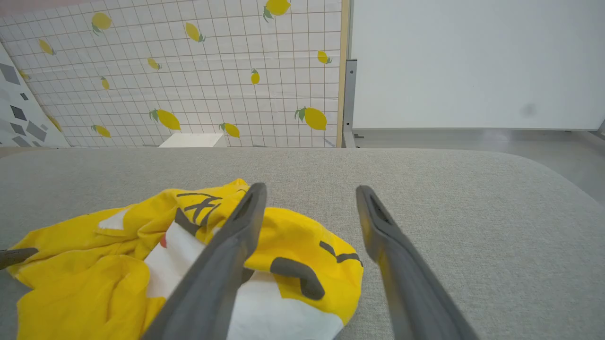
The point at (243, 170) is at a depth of thirty-four centimetres.
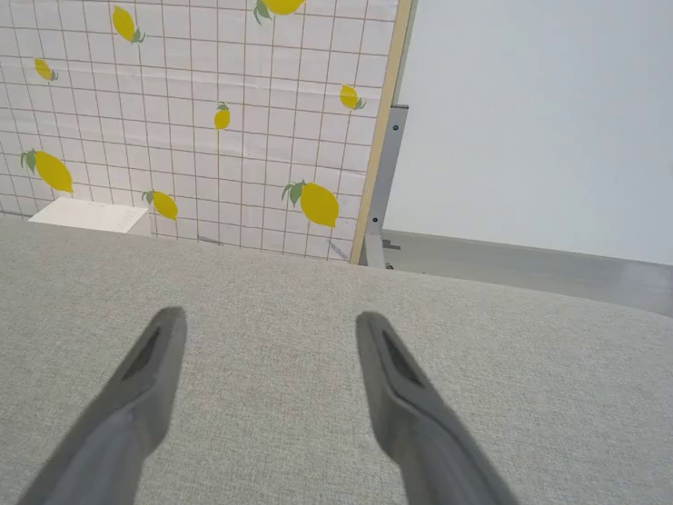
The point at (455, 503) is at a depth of seven centimetres.
